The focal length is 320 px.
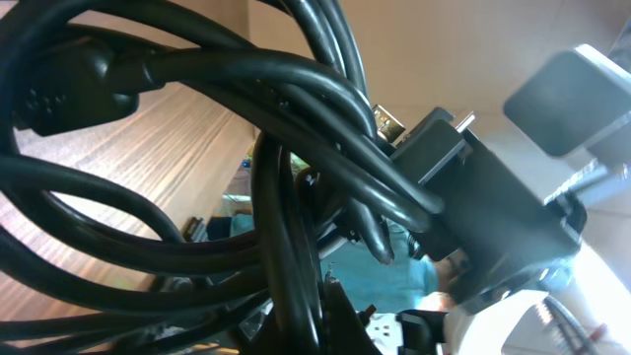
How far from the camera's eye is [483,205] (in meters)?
0.17

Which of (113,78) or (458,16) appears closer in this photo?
(113,78)

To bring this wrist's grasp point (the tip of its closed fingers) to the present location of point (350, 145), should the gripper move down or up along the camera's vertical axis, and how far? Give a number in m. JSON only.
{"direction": "up", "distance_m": 0.043}

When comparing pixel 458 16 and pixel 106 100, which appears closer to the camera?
pixel 106 100

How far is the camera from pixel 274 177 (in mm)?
85

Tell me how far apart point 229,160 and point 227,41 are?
25.20 inches

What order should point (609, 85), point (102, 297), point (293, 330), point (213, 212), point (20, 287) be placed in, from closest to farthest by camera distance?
point (293, 330) < point (102, 297) < point (609, 85) < point (20, 287) < point (213, 212)

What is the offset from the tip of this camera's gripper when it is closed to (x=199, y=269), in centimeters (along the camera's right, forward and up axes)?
(-3.5, 0.3, 0.6)

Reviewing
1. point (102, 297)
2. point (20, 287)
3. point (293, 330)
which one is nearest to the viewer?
point (293, 330)

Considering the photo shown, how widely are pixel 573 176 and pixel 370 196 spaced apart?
5.46 inches

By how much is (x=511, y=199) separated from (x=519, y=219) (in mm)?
11

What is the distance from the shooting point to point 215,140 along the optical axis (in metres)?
0.61

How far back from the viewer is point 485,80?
0.72 meters

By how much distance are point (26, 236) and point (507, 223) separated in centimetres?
34.7

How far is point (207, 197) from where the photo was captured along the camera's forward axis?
606mm

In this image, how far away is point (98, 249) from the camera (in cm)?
9.1

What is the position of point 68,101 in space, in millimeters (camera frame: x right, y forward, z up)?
(-64, 82, 20)

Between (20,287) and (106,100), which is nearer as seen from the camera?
(106,100)

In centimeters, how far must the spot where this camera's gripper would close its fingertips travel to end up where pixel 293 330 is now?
3.0

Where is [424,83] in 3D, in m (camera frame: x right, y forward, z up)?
(0.252, 0.742, 0.221)

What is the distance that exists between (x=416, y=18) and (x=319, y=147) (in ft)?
2.30

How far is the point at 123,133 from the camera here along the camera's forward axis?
356mm

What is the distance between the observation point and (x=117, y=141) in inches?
13.64

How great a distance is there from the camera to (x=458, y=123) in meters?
0.18

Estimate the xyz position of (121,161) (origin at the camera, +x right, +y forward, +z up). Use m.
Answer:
(-0.219, 0.357, 0.019)

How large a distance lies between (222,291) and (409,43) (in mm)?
723

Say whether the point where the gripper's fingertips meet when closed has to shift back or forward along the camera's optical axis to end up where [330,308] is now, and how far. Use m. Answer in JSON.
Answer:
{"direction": "back", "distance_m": 0.022}
